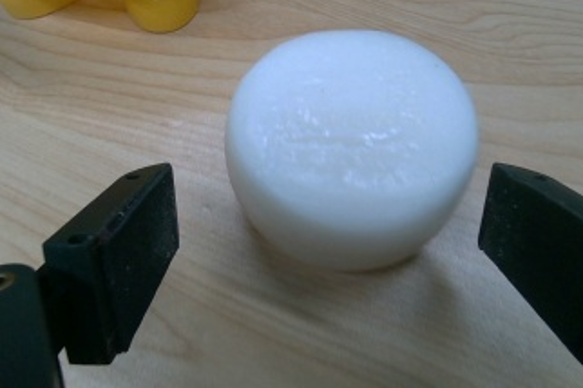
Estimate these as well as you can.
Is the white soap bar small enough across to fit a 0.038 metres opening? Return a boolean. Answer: false
